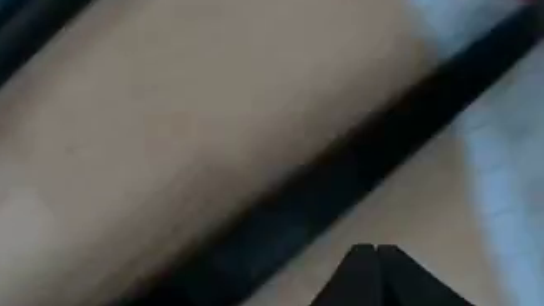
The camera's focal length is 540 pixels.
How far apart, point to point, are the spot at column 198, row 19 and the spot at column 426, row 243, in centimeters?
They're about 13.6 centimetres apart.
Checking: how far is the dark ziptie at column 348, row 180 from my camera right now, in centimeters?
Depth: 22.0 centimetres.
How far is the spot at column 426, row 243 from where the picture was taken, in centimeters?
20.9 centimetres or so.
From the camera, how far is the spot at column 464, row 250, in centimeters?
Approximately 20.5 centimetres.
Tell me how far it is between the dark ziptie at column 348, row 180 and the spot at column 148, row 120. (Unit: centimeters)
Roughly 9.1 centimetres.
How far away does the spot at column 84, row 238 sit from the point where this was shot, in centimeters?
It's roughly 24.6 centimetres from the lens.
